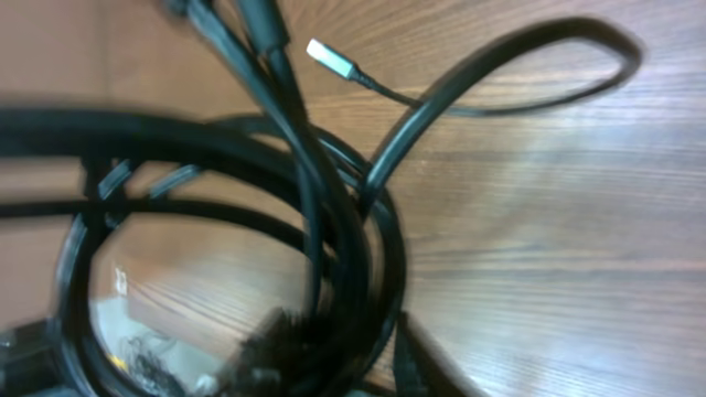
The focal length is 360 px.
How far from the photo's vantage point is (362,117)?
1.440 ft

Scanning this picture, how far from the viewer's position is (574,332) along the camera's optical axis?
33.7 cm

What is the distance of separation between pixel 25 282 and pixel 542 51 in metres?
0.890

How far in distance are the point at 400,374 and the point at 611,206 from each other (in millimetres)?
321

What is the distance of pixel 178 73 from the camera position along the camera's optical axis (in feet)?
2.066

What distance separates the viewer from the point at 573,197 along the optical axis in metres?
0.328

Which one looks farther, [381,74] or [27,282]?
[27,282]

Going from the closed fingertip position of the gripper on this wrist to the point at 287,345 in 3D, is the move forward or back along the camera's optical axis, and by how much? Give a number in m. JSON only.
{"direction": "back", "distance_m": 0.023}

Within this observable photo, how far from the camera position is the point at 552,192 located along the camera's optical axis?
1.105 ft

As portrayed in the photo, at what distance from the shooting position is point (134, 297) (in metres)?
0.782

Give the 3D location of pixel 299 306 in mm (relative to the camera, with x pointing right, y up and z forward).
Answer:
(-74, -159, 520)

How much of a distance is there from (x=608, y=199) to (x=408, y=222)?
0.193 metres

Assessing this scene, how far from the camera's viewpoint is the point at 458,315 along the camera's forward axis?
15.58 inches

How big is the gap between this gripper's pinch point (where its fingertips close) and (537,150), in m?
0.314

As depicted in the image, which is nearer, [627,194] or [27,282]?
[627,194]

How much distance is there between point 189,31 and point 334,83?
323 millimetres

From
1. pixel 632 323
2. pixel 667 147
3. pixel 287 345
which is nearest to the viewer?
pixel 287 345

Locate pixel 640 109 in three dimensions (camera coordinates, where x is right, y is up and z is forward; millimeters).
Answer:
(243, 73, 297)

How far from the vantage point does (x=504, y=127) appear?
13.93 inches

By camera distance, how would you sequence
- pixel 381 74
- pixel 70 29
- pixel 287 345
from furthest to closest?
pixel 70 29 > pixel 381 74 > pixel 287 345

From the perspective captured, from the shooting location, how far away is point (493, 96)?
1.172ft

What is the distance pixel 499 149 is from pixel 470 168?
34 mm

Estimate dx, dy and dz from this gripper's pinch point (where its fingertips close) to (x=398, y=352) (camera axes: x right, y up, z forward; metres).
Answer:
(0.011, -0.001, -0.013)

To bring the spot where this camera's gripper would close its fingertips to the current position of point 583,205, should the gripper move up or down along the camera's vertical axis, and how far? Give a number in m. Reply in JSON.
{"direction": "up", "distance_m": 0.027}

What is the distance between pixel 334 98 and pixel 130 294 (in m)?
0.667

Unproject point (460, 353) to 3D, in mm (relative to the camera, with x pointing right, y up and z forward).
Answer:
(123, -175, 398)

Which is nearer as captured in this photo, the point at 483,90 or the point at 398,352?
the point at 398,352
